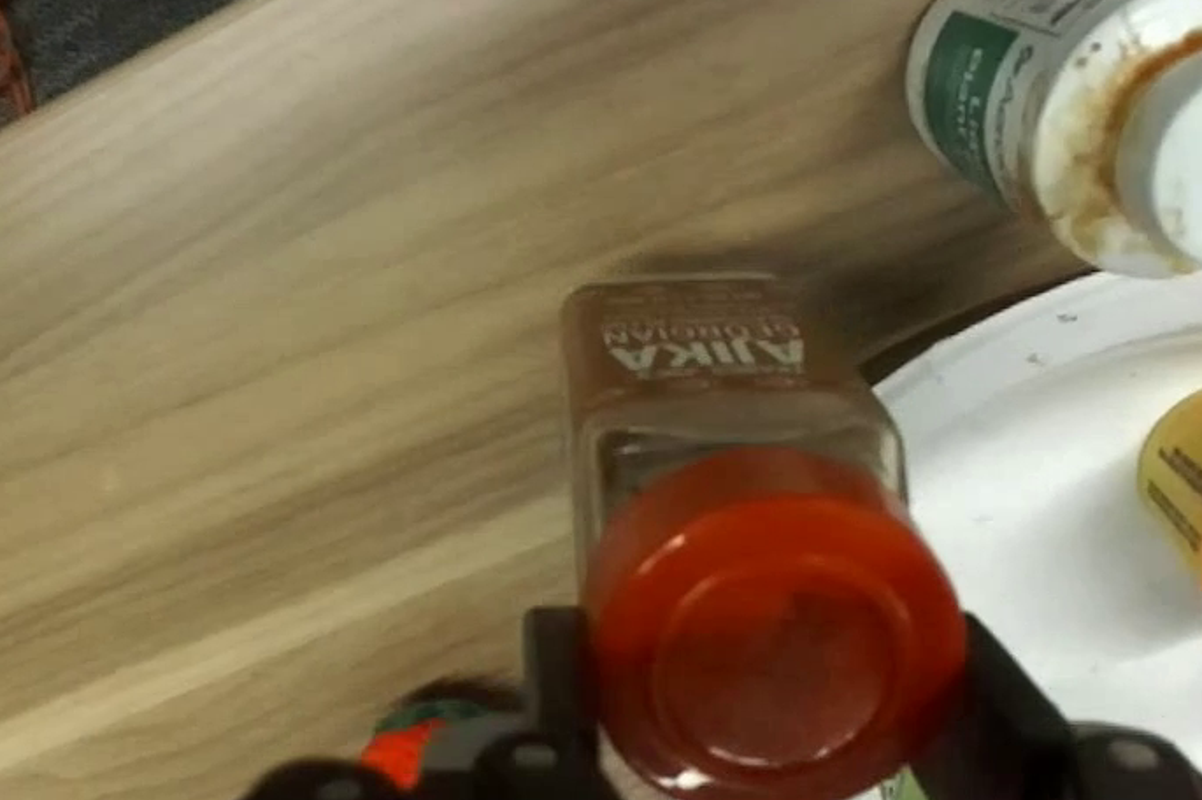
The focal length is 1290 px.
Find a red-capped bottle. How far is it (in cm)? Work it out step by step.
Location: (769, 600)
Endpoints: (581, 565), (907, 518)
Size in the image = sqrt((907 - 581)^2 + (565 - 518)^2) = 329 px
Actual size ≈ 3.8 cm
Depth = focal length * actual size / size in the image = 1290 * 3.8 / 329 = 14.9 cm
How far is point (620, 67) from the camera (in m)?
0.250
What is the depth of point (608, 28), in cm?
24.7
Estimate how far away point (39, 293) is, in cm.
27.4
